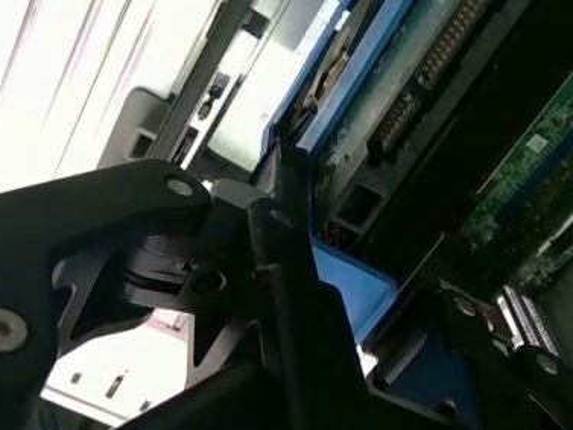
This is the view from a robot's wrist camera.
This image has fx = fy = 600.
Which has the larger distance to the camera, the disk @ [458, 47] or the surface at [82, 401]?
the surface at [82, 401]
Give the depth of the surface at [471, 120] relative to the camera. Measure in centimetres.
12.4 cm
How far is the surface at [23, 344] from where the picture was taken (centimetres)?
7.0 cm
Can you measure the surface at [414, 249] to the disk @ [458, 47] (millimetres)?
44 mm
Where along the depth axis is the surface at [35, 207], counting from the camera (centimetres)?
9.1 cm
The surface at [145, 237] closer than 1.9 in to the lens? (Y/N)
N
